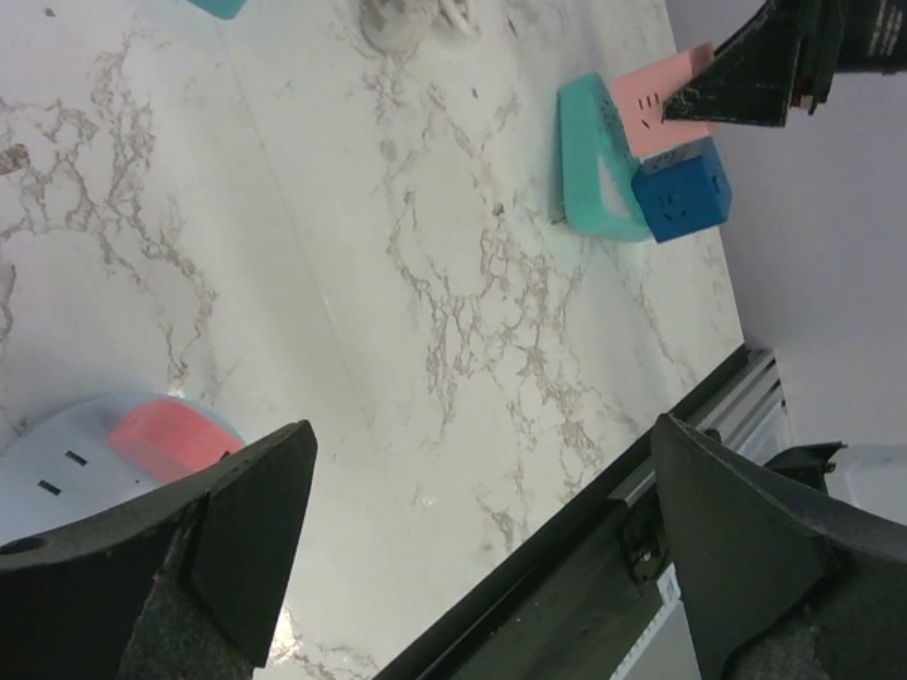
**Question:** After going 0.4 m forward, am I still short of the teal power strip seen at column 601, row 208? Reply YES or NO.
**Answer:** NO.

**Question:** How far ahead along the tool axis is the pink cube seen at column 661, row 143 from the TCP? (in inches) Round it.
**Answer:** 12 in.

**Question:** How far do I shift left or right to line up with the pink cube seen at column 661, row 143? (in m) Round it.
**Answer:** 0.13 m right.

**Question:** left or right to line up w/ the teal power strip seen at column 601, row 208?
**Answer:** Right.

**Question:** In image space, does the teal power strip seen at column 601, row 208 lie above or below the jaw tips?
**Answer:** Above.

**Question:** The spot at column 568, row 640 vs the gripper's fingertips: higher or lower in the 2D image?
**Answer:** Lower.

